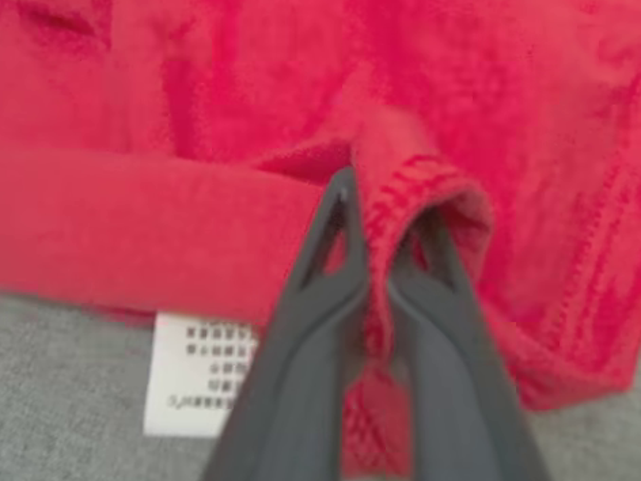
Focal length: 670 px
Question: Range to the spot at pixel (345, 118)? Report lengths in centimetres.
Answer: 17.0 cm.

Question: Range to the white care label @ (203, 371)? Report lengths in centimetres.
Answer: Close to 15.5 cm.

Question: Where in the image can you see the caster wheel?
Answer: This image doesn't seem to have a caster wheel in it.

